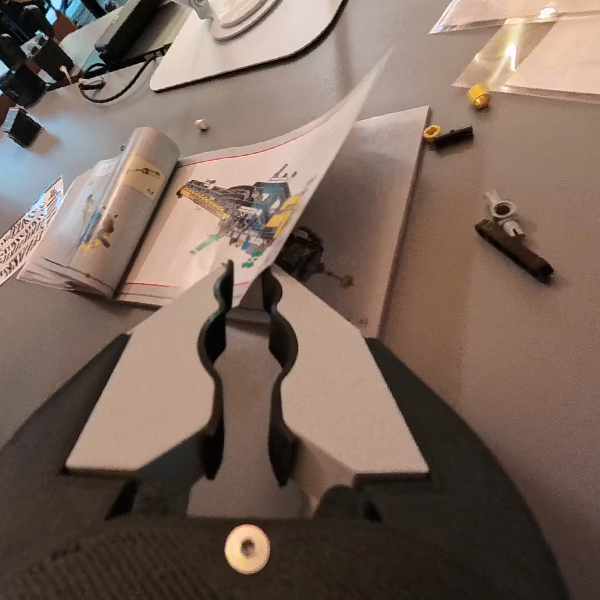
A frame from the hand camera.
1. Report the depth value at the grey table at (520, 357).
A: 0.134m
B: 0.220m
A
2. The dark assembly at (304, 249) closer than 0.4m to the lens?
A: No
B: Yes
B
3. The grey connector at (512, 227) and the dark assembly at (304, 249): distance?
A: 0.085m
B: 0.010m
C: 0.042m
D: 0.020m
A
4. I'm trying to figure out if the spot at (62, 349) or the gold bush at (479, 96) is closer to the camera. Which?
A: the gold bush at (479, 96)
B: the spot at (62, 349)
A
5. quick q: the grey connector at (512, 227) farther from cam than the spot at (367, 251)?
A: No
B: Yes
A
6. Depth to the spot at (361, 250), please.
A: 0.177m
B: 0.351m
A
